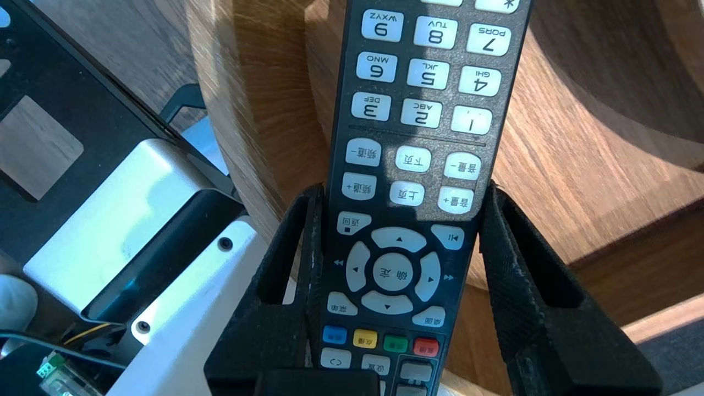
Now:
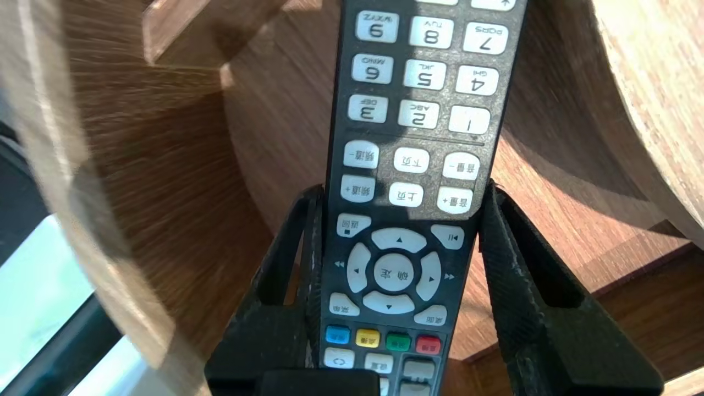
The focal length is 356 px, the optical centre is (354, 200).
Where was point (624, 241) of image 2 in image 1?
[668, 180]
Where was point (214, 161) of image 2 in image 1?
[299, 90]
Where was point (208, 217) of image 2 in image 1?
[298, 133]
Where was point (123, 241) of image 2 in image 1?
[251, 125]
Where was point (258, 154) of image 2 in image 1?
[331, 91]
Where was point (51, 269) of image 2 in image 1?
[141, 191]
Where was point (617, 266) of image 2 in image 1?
[659, 205]
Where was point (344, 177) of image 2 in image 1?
moved
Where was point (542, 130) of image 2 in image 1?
[596, 70]
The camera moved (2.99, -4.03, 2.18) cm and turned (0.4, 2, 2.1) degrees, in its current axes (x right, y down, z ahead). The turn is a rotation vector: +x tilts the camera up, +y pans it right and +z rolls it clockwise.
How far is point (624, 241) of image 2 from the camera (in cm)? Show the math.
In image 1: (668, 180)
Lens distortion: small
With the camera's turn undone = (668, 180) rotated by (-0.4, -2, -2.1) degrees = (646, 172)
Shift in y = 172 - 241 = -69 px
Pixels from centre = 172 - 200 = -28 px
Depth = (focal length * move down - pixels from centre * move ahead) / shift = (356 * (-4.03) - (-28) * 2.18) / (-69) = (-1434.68 - (-61.04)) / (-69) = -1373.64 / (-69) = 19.9 cm
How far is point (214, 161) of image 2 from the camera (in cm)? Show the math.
In image 1: (299, 90)
Lens distortion: small
With the camera's turn undone = (299, 90) rotated by (-0.4, -2, -2.1) degrees = (282, 94)
Shift in x = 282 - 214 = 68 px
Pixels from centre = 282 - 354 = -72 px
Depth = (focal length * move right - pixels from centre * move ahead) / shift = (356 * 2.99 - (-72) * 2.18) / 68 = (1064.44 - (-156.96)) / 68 = 1221.4 / 68 = 18.0 cm
